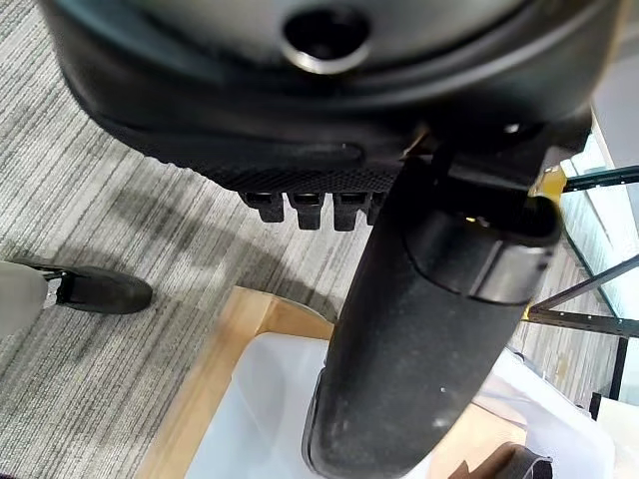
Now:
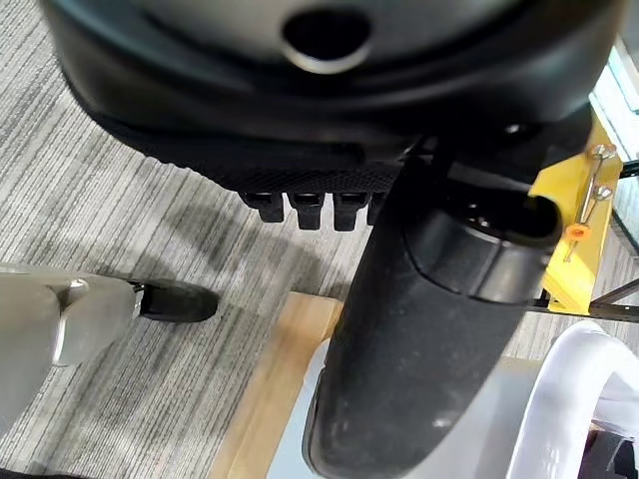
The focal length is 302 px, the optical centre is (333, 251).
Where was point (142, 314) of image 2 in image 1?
[61, 303]
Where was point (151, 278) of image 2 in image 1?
[75, 265]
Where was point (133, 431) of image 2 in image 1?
[52, 427]
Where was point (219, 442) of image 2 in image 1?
[149, 440]
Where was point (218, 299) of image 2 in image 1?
[152, 291]
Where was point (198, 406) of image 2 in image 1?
[126, 402]
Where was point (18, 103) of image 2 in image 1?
out of view
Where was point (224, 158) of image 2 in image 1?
on the gripper
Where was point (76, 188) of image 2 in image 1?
out of view
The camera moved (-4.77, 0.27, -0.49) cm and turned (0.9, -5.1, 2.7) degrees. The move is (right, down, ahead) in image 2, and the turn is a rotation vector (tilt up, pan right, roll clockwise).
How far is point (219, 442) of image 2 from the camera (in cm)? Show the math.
Same point in image 1: (149, 440)
Lens distortion: small
With the camera's turn undone = (149, 440) rotated by (-0.9, 5.1, -2.7) degrees = (191, 445)
Disparity in x = 191 - 219 = -28 px
Pixels from centre = 191 - 333 = -142 px
Depth = (focal length · move right - pixels from centre · move ahead) / disparity = (302 · (-4.77) - (-142) · (-0.49)) / (-28) = (-1440.54 - 69.58) / (-28) = -1510.12 / (-28) = 53.9 cm
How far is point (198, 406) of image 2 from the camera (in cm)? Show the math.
Same point in image 1: (126, 402)
Lens distortion: small
With the camera's turn undone = (126, 402) rotated by (-0.9, 5.1, -2.7) degrees = (169, 408)
Disparity in x = 169 - 198 = -29 px
Pixels from centre = 169 - 333 = -164 px
Depth = (focal length · move right - pixels from centre · move ahead) / disparity = (302 · (-4.77) - (-164) · (-0.49)) / (-29) = (-1440.54 - 80.36) / (-29) = -1520.9 / (-29) = 52.4 cm
